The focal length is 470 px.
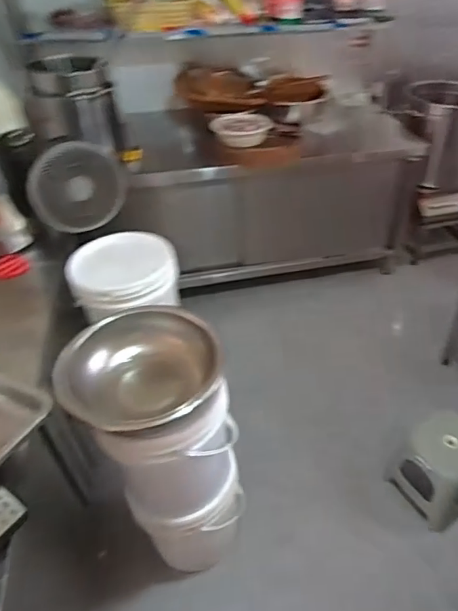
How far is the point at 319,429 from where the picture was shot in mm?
2125

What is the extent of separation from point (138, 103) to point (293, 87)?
841mm

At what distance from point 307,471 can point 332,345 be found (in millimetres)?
589

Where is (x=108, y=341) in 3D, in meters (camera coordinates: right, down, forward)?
(-0.279, 0.086, 1.170)

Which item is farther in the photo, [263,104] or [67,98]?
[263,104]

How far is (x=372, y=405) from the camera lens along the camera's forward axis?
199.5cm

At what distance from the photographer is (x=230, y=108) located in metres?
2.417

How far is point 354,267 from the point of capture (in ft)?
8.755

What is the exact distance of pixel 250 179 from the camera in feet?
7.712

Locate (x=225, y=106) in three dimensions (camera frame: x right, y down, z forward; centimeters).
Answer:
(-0.2, -100.5, 240.5)

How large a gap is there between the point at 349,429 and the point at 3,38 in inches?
92.67

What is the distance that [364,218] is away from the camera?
254.8 cm

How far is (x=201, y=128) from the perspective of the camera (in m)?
2.418

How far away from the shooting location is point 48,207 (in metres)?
1.597

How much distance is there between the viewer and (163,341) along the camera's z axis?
1.191 metres

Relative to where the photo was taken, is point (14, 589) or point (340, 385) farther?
point (340, 385)

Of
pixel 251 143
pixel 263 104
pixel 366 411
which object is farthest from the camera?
pixel 263 104

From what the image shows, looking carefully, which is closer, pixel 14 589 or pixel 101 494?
pixel 14 589

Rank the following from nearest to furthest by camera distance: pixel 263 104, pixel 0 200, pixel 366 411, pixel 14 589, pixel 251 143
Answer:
1. pixel 14 589
2. pixel 0 200
3. pixel 366 411
4. pixel 251 143
5. pixel 263 104

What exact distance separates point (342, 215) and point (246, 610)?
190.2cm

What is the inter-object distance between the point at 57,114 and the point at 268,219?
1.062m

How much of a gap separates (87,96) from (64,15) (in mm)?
671

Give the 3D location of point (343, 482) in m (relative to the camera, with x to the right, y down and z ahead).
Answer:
(0.520, 0.790, 2.026)
